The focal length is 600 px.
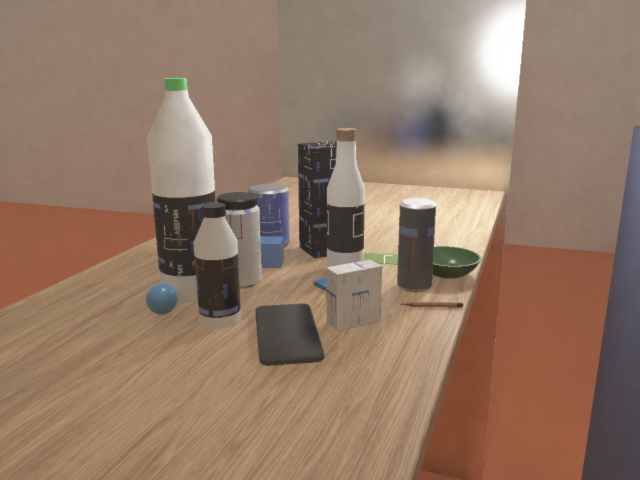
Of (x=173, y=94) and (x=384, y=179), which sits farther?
(x=384, y=179)

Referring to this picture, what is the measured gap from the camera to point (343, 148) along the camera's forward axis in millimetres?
914

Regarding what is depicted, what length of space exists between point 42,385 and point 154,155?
32.6 centimetres

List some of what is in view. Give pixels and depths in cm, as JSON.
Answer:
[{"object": "bottle", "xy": [179, 185], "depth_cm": 81.2}, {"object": "bowl", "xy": [454, 259], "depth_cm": 99.8}]

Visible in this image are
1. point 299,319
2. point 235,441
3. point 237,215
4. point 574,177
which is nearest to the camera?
point 235,441

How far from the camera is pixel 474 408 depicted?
5.730 ft

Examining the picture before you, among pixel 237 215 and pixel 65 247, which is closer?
pixel 237 215

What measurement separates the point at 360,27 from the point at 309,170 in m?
0.704

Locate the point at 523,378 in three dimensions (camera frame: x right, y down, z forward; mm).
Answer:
(816, 555, 2394)

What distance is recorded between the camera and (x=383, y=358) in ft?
2.298

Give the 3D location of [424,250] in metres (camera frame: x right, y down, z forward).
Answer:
(0.153, 0.015, 0.872)

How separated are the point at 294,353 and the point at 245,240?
0.802ft

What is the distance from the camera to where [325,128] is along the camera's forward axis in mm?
1663

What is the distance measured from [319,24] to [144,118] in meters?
3.398

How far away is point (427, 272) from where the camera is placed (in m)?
0.885

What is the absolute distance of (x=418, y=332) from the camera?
2.511 ft

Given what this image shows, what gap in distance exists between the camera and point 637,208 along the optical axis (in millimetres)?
1252

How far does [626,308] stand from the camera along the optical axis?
125.9 centimetres
